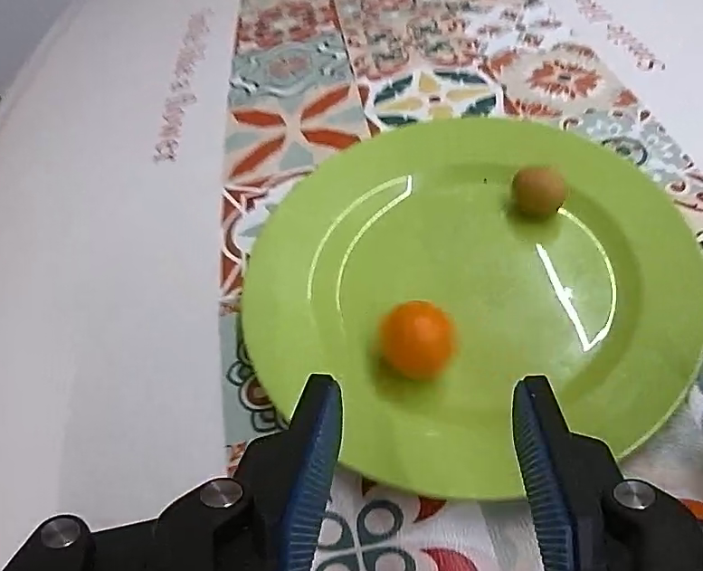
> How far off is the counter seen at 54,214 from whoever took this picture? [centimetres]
36.3 cm.
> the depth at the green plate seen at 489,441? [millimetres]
202 mm.
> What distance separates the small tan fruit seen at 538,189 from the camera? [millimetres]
266 mm.
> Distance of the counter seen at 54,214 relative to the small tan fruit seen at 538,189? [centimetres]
32.6 cm.
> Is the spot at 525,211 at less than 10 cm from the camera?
No.
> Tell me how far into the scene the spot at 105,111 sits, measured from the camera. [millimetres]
442 mm.
